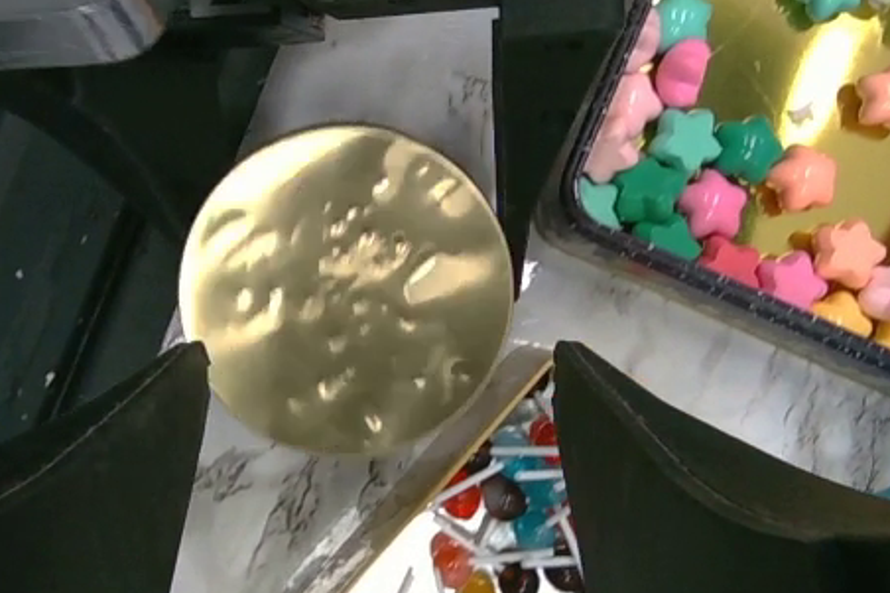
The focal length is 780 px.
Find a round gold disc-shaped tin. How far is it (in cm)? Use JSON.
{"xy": [349, 274], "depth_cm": 18.2}
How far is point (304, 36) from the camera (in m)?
0.213
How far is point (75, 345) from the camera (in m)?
0.266
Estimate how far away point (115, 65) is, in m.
0.178
